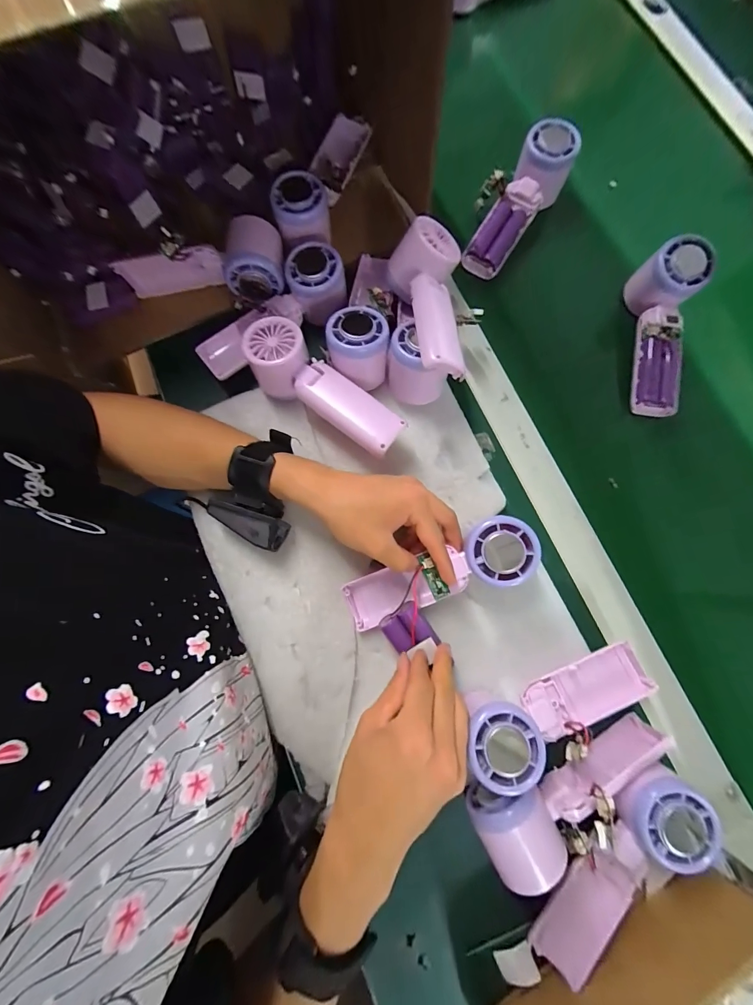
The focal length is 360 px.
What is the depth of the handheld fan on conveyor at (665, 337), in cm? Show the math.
Edge pixels: (679, 235), (633, 414)
Actual size ≈ 19.0 cm
Size in pixels = √((679 - 633)² + (414 - 235)²) = 185 px
Distance from the camera = focal length × actual size / size in pixels = 360 × 19.0 / 185 = 37.0 cm
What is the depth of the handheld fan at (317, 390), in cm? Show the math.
Edge pixels: (246, 329), (385, 454)
Actual size ≈ 17.4 cm
Size in pixels = √((385 - 246)² + (454 - 329)²) = 187 px
Distance from the camera = focal length × actual size / size in pixels = 360 × 17.4 / 187 = 33.5 cm
